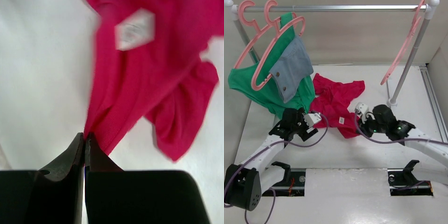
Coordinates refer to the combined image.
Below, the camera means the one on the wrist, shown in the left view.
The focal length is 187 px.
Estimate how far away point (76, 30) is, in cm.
27.7
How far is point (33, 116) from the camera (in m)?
0.28
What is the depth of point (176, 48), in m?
0.24
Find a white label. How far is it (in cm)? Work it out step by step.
Location: (134, 30)
Edges: (115, 30), (153, 28)
Apparent size = sqrt((153 - 115)**2 + (30 - 28)**2) = 38 px
Physical size ~ 5.0 cm
Depth = focal length * physical size / apparent size = 187 * 5.0 / 38 = 24.6 cm
